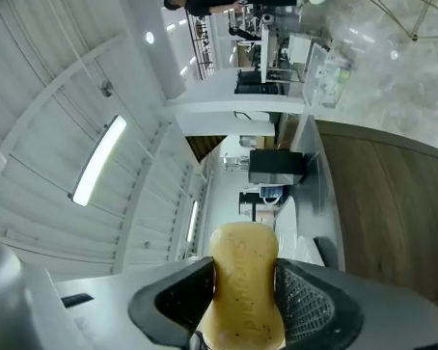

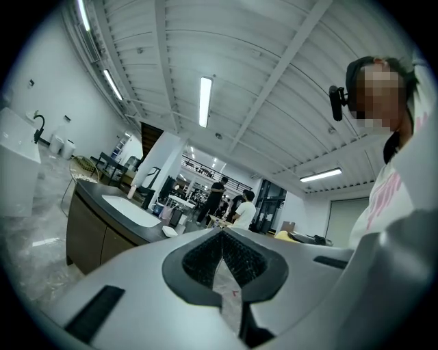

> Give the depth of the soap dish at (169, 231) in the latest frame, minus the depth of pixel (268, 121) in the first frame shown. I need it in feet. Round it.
-9 ft
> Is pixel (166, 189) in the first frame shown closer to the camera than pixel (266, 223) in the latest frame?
yes
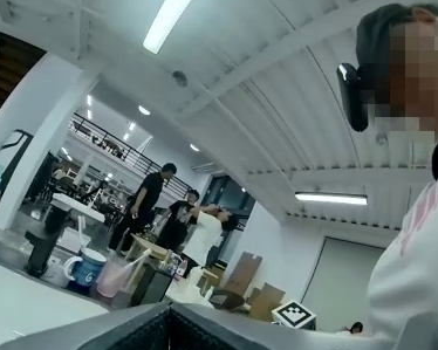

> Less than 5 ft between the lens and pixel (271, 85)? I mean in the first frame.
no
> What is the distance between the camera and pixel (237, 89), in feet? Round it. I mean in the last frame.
~7 ft
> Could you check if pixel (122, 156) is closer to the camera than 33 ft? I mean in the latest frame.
yes
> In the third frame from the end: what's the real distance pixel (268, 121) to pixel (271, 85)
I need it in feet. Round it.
~3 ft
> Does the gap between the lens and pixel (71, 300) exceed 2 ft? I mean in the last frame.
no
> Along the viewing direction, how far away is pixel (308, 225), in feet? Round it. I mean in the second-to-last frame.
~9 ft
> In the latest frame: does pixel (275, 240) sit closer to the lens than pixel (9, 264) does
no
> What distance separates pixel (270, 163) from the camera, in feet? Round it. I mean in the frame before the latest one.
~10 ft
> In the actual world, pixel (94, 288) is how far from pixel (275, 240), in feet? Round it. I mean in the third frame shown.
~16 ft
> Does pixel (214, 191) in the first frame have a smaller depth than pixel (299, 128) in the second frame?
no
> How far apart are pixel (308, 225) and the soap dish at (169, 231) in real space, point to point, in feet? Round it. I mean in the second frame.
~15 ft
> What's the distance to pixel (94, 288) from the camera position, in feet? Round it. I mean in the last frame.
~1 ft
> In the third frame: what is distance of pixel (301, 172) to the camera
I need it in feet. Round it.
~10 ft
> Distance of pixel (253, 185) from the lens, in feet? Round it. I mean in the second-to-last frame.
~16 ft
